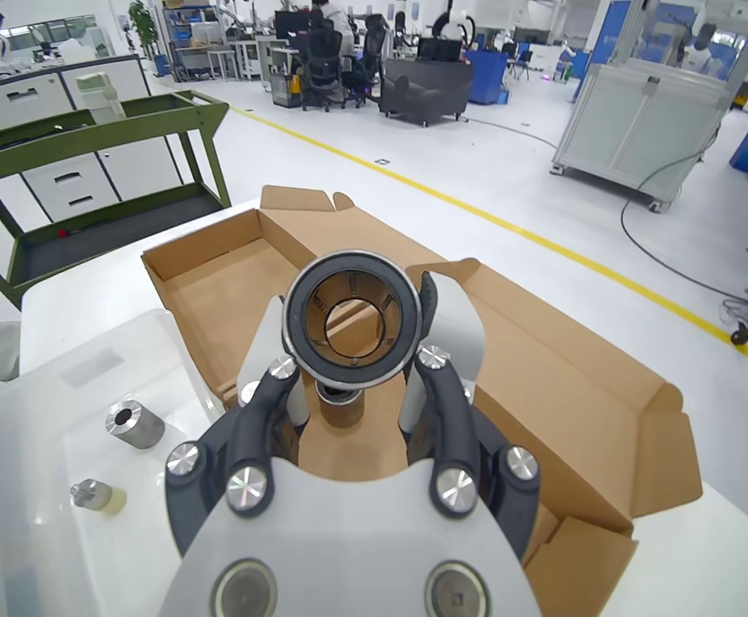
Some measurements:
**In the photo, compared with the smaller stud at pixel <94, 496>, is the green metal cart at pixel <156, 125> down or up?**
Up.

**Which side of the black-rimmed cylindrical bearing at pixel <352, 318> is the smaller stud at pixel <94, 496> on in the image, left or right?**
Left.

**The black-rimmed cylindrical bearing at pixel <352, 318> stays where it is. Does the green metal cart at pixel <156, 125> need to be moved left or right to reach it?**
Right.

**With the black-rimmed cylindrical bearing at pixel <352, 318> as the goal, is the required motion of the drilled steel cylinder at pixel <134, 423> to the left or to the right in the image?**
Right.

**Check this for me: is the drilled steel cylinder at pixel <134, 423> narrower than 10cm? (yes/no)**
Yes.

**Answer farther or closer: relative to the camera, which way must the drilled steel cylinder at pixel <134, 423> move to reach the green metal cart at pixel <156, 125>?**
Farther.

